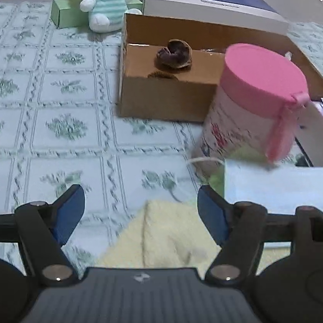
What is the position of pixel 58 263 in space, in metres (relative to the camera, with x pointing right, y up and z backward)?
(-0.025, -0.026, -0.064)

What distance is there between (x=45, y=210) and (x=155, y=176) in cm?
22.3

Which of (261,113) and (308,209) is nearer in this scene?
(308,209)

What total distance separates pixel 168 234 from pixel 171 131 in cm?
15.7

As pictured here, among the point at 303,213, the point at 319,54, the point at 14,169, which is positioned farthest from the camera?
the point at 319,54

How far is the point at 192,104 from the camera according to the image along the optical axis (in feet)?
1.17

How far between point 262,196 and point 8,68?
1.336 ft

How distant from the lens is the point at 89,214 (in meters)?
0.27

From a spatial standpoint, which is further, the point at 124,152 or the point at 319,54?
the point at 319,54

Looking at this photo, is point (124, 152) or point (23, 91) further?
point (23, 91)

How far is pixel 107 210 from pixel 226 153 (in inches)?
5.35

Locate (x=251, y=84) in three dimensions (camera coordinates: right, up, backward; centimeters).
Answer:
(7.9, 6.5, -23.4)

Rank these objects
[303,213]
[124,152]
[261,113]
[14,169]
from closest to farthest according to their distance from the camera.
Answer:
[303,213], [261,113], [14,169], [124,152]

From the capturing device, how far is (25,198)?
264 mm

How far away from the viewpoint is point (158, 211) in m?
0.26

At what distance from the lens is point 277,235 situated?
91mm

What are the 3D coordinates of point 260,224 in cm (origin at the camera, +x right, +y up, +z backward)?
(3.2, -2.1, -8.7)

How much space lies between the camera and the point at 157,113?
365 millimetres

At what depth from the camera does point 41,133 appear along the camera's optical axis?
1.061 feet

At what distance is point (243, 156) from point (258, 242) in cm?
22.3

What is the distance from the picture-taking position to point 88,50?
467 millimetres

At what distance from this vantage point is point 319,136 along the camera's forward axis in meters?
0.35

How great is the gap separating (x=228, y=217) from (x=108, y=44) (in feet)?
1.54
